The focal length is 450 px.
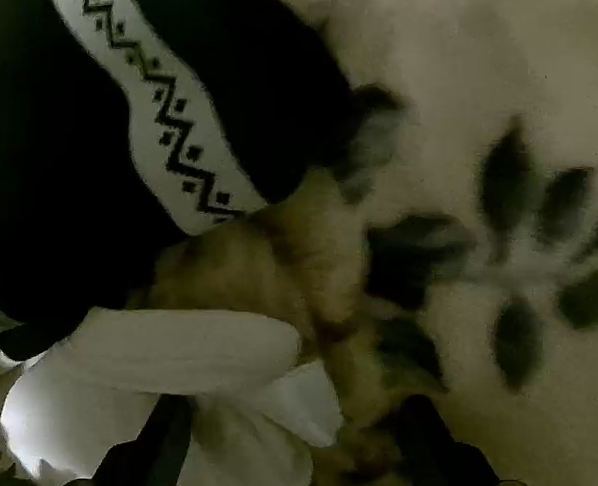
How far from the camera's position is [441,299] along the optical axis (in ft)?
0.349

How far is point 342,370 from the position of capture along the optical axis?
116 millimetres

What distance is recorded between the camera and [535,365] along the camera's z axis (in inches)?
3.72

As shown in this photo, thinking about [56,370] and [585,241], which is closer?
[585,241]

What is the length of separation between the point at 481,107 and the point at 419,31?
0.029m

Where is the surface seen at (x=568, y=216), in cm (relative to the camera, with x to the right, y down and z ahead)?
(6.4, -0.8, 9.2)

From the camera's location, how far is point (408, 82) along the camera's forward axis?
4.36 inches

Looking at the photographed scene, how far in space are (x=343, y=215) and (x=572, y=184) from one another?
6.0 cm

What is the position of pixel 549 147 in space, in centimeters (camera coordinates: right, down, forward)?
(6.1, -2.5, 9.4)

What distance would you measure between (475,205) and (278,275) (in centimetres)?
5.6

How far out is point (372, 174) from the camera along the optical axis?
11.3 cm

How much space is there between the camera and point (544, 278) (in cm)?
9.5

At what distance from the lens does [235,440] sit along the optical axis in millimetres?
116

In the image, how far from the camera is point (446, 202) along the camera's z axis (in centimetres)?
10.5

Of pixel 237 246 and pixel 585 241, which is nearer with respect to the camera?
pixel 585 241

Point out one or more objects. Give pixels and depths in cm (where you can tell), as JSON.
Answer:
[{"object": "garment", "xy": [225, 355], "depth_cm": 11.0}, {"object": "white zigzag band", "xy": [145, 87]}]

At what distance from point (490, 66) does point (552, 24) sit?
2.4cm
